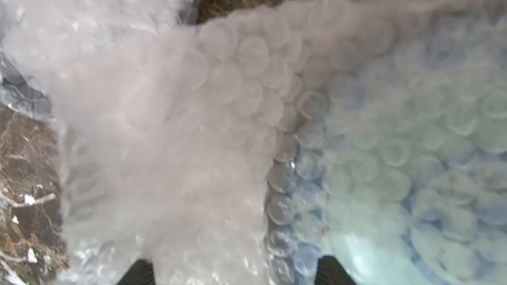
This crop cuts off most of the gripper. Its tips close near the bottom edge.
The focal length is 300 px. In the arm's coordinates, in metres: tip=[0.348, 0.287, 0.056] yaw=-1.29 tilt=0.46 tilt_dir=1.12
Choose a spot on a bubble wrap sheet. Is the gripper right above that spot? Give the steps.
Bubble wrap sheet: pixel (451, 245)
Where the gripper would land: (266, 213)
Error right in the picture ≈ 0.069 m
Error up in the picture ≈ 0.001 m
Picture right, in the arm's axes = (cos(yaw), sin(yaw)) = (cos(-1.29), sin(-1.29)) = (0.277, -0.961)
Picture up, in the arm's axes = (-sin(yaw), cos(yaw)) = (0.961, 0.277)
Move = error right * picture right + error up * picture up = 0.069 * (0.277, -0.961) + 0.001 * (0.961, 0.277) = (0.020, -0.066) m
Goal = tip + move = (0.348, 0.287) + (0.020, -0.066) = (0.368, 0.221) m
Length of the move = sqrt(0.020^2 + (-0.066)^2) = 0.069 m
Lined up (within 0.02 m)? 0.069 >= 0.02, so no
